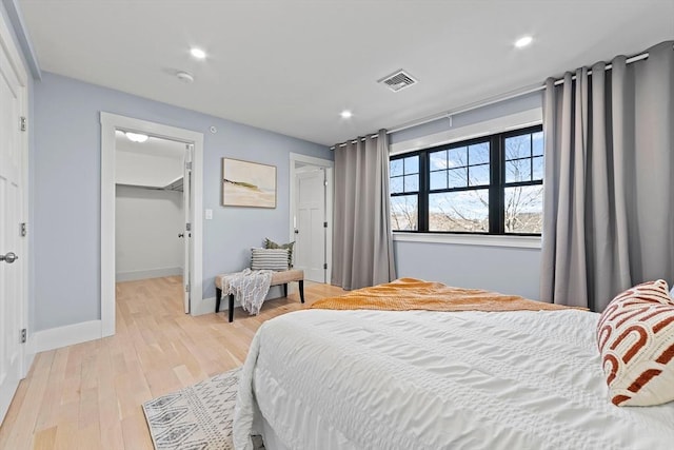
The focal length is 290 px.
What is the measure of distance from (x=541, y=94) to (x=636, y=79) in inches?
25.2

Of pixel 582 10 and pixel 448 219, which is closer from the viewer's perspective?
pixel 582 10

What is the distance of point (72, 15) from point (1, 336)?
196cm

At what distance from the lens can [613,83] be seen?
7.53ft

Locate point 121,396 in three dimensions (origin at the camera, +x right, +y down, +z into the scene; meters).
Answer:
(-1.34, 1.07, 1.79)

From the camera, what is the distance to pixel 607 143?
2.39 m

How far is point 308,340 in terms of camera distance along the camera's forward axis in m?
1.16

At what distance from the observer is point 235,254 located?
373 cm

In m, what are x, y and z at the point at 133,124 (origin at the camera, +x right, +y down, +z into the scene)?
(-2.05, -1.01, 2.90)

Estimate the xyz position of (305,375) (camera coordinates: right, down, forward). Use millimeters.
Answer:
(-115, 556, 1063)

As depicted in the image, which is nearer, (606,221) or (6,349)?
(6,349)

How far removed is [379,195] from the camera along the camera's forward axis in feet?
13.1

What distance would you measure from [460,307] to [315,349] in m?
0.91

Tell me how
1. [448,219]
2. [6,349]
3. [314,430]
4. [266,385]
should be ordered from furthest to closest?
[448,219], [6,349], [266,385], [314,430]

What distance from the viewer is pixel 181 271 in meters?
5.84

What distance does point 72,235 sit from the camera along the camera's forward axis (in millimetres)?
2615

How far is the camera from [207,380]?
1962 millimetres

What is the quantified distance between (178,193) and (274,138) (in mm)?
3105

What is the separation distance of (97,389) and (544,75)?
4221 millimetres

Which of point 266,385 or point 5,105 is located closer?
point 266,385

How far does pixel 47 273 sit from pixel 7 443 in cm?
155

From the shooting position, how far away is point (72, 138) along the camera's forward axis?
260cm

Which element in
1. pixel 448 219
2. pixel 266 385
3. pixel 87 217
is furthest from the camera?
pixel 448 219
